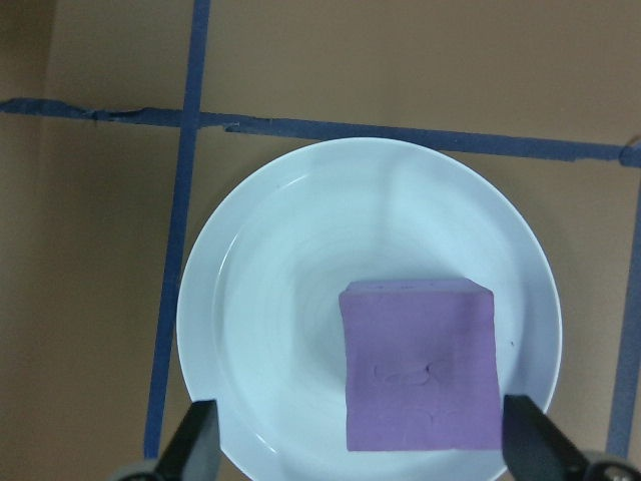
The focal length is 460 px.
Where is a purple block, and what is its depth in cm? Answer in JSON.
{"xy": [422, 391], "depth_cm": 18.0}
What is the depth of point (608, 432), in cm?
22.7
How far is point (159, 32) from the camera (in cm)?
27.0
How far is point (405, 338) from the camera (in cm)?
18.3
